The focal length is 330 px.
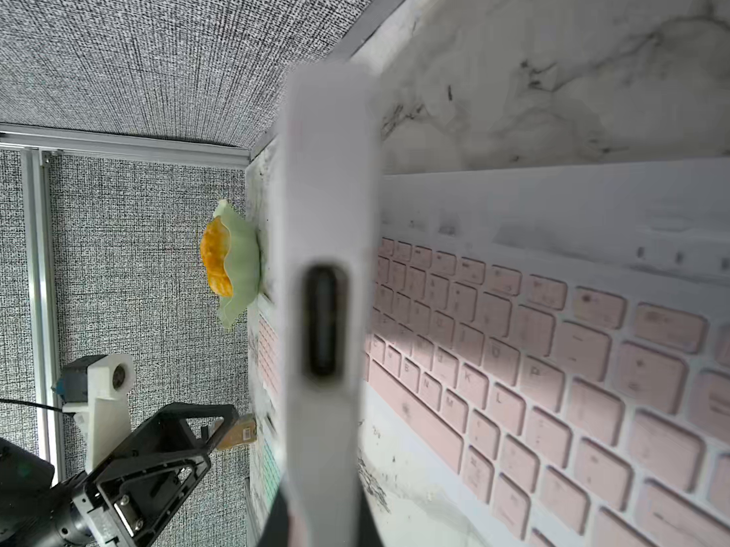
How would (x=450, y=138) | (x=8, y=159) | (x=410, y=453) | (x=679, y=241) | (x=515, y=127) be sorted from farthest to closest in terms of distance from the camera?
(x=8, y=159)
(x=410, y=453)
(x=450, y=138)
(x=515, y=127)
(x=679, y=241)

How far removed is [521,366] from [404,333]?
0.265 ft

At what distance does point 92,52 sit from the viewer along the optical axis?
0.340 metres

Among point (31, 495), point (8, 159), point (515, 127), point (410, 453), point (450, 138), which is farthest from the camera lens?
point (8, 159)

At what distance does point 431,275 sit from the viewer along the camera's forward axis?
0.641 ft

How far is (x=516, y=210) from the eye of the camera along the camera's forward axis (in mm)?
151

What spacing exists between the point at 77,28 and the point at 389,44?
0.334m

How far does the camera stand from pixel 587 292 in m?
0.129

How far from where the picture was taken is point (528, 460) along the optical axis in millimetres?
149

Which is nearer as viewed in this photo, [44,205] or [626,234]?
[626,234]

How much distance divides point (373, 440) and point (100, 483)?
20.7 cm

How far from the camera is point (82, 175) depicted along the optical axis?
599 mm

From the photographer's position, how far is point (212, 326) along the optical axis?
2.484ft

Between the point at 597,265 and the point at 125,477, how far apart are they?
321 millimetres

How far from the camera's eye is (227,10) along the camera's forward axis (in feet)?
0.956

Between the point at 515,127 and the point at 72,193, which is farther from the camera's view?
the point at 72,193

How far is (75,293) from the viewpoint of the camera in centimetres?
61.0

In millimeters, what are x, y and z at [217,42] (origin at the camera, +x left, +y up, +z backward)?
(162, 235, -339)

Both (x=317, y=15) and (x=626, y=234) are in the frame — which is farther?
(x=317, y=15)

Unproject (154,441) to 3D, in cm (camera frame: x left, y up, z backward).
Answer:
(19.9, -14.8, -29.2)

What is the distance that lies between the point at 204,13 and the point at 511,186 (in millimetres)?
322

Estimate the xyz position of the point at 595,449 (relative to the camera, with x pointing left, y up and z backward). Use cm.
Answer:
(-7.8, -5.7, -12.8)

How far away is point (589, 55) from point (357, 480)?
146mm
